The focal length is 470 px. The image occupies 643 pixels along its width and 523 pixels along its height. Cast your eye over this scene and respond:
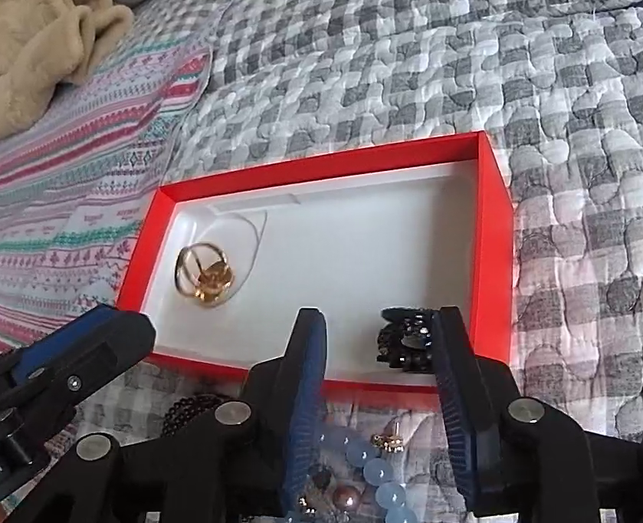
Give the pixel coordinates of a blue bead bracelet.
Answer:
(377, 514)

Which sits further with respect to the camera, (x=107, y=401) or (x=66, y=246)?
(x=66, y=246)

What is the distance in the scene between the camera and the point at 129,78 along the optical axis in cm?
59.8

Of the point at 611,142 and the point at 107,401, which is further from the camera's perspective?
the point at 107,401

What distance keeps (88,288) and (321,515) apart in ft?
1.067

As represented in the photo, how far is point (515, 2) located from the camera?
280mm

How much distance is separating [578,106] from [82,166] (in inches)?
24.66

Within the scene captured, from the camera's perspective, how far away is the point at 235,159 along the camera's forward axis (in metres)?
0.318

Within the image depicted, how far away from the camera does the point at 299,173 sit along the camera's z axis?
0.207 metres

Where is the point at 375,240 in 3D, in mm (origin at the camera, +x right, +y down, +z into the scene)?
(21, -8, 186)

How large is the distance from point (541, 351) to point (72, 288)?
463 mm

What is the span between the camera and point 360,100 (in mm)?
282

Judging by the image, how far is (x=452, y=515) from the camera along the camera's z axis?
157mm

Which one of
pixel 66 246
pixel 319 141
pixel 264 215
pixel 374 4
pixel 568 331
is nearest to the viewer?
pixel 568 331

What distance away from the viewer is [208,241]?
0.800 feet

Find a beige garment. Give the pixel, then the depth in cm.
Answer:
(13, 46), 79.3 cm

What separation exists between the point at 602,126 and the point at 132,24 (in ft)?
2.853

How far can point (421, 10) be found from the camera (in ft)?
1.055

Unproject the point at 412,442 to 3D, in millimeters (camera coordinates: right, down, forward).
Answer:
(35, 75, 180)
